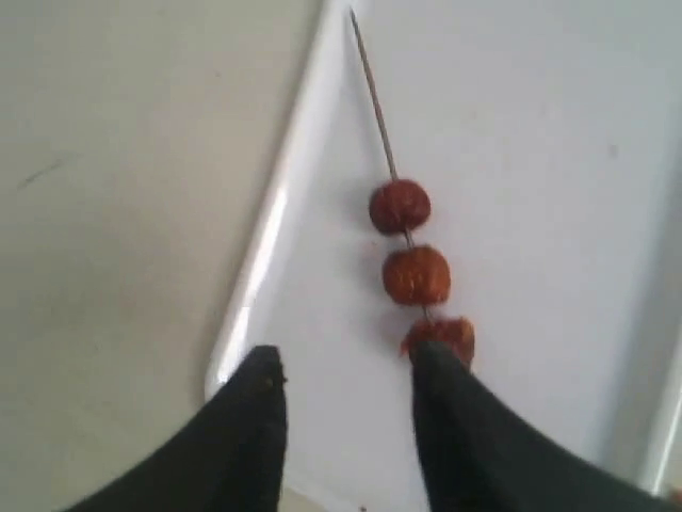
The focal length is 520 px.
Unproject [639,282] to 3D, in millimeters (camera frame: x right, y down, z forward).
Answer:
(116, 18, 205)

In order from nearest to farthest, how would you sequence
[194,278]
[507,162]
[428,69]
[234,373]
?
[234,373] → [507,162] → [428,69] → [194,278]

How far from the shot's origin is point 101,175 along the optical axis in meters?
0.359

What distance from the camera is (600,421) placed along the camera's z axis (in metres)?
0.201

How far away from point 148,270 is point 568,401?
0.782 feet

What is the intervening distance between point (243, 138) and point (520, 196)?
16.3 centimetres

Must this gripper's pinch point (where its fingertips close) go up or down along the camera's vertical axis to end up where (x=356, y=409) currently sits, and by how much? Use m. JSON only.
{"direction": "down", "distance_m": 0.046}

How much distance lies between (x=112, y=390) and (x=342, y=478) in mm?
153

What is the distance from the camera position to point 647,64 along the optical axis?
8.61 inches

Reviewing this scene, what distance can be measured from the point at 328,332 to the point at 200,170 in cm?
13.4

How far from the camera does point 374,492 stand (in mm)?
230

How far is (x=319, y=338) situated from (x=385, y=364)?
3.7 cm

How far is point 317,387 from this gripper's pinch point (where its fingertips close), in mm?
140

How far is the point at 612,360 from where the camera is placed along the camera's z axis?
0.204 metres

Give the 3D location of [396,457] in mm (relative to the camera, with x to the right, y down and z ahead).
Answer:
(25, 96, 230)

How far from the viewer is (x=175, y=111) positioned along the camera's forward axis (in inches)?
13.43

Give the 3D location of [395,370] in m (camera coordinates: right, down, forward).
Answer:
(0.026, 0.061, 0.239)

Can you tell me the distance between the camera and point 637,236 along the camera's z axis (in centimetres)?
20.9

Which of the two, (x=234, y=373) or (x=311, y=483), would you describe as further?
(x=311, y=483)

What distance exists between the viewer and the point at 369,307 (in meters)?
0.251

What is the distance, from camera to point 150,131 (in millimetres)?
347

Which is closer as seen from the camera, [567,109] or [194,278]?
[567,109]

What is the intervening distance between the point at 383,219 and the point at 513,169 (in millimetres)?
62

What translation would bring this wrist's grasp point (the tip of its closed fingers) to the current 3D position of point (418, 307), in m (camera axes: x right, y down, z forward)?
(0.035, 0.000, 0.120)

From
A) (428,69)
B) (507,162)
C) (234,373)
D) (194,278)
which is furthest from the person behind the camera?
(194,278)

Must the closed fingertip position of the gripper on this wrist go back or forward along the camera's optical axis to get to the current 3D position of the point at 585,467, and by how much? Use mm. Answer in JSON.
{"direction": "back", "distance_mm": 51}
